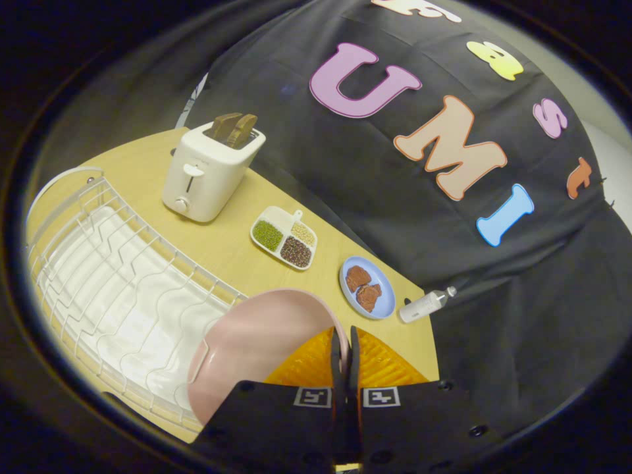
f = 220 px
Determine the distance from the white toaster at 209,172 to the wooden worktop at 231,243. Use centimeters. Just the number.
18.4
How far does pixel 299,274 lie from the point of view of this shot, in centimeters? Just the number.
49.4
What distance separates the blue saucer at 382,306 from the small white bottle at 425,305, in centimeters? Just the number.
12.5
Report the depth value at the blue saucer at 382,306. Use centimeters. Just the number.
55.9
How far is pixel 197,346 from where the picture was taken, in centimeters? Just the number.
23.3
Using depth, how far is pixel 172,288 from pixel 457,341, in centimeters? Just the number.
122.1
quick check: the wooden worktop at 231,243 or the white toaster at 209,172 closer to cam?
white toaster
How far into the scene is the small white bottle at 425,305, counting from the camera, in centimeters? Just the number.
52.1
